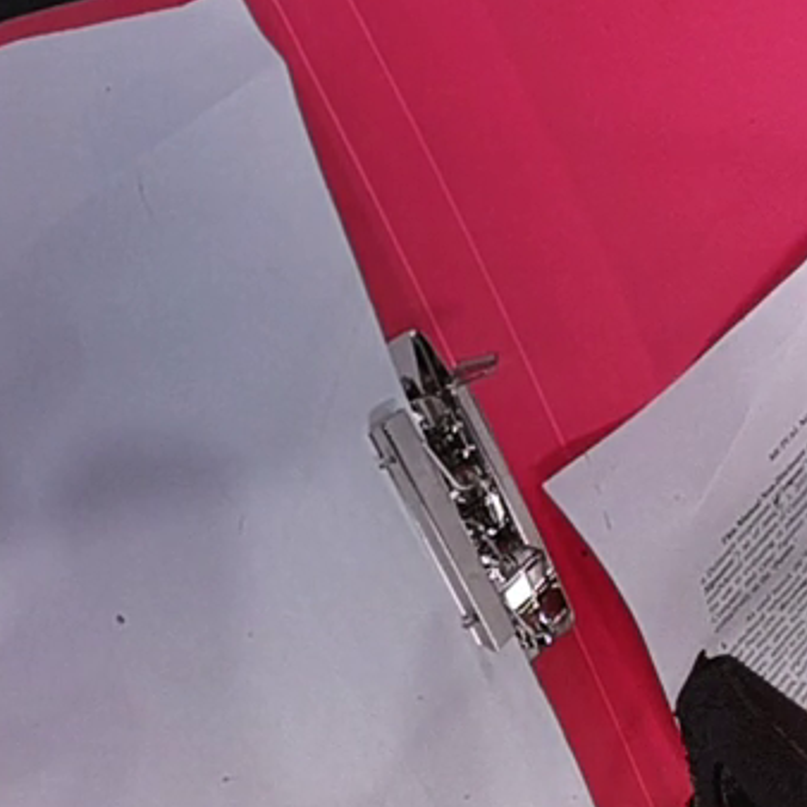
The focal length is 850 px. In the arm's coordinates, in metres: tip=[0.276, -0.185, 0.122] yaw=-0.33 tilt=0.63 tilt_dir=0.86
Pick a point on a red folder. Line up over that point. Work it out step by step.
Red folder: pixel (602, 87)
Where the gripper would land: (218, 583)
Gap right in the image: about 0.118 m
Gap up in the image: about 0.131 m
Image right, in the arm's axes = (cos(yaw), sin(yaw)) = (cos(-0.33), sin(-0.33)) = (0.946, -0.324)
Image up, in the arm's axes = (-sin(yaw), cos(yaw)) = (0.324, 0.946)
Move = gap right * image right + gap up * image up = 0.118 * (0.946, -0.324) + 0.131 * (0.324, 0.946) = (0.154, 0.086) m
Goal = tip + move = (0.276, -0.185) + (0.154, 0.086) = (0.430, -0.099) m
Length of the move = sqrt(0.154^2 + 0.086^2) = 0.176 m
Lined up before the move (within 0.02 m)? 0.176 >= 0.02, so no
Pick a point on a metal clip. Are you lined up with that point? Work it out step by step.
Metal clip: pixel (438, 452)
Where the gripper would land: (218, 583)
Gap right in the image: about 0.057 m
Gap up in the image: about 0.027 m
Image right, in the arm's axes = (cos(yaw), sin(yaw)) = (cos(-0.33), sin(-0.33)) = (0.946, -0.324)
Image up, in the arm's axes = (-sin(yaw), cos(yaw)) = (0.324, 0.946)
Move = gap right * image right + gap up * image up = 0.057 * (0.946, -0.324) + 0.027 * (0.324, 0.946) = (0.063, 0.007) m
Goal = tip + move = (0.276, -0.185) + (0.063, 0.007) = (0.339, -0.178) m
Length of the move = sqrt(0.063^2 + 0.007^2) = 0.063 m
Lined up (within 0.02 m)? 0.063 >= 0.02, so no
